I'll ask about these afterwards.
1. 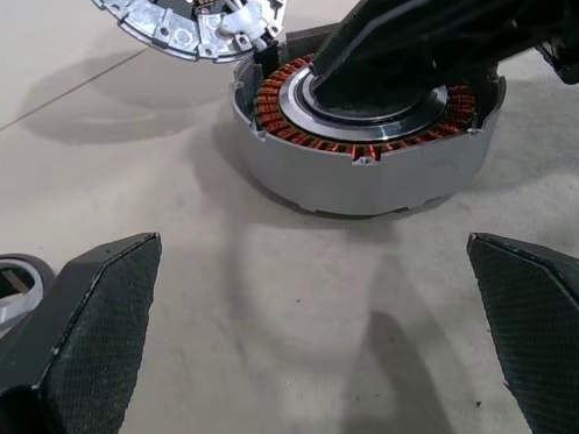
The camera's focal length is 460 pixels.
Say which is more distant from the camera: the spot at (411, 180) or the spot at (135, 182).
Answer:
the spot at (135, 182)
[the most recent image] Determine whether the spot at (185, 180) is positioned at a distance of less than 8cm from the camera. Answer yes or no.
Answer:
no
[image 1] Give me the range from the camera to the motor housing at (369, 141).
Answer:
14cm
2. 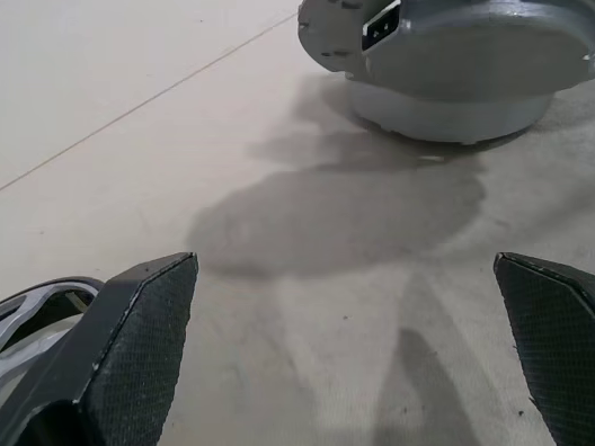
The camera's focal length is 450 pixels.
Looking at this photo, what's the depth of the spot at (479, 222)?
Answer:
15cm
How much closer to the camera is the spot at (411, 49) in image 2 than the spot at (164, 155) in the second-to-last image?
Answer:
7cm
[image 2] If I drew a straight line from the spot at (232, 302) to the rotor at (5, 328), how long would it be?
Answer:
7cm
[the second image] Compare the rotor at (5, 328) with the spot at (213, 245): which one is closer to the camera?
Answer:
the rotor at (5, 328)
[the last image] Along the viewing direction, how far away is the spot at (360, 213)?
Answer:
16cm
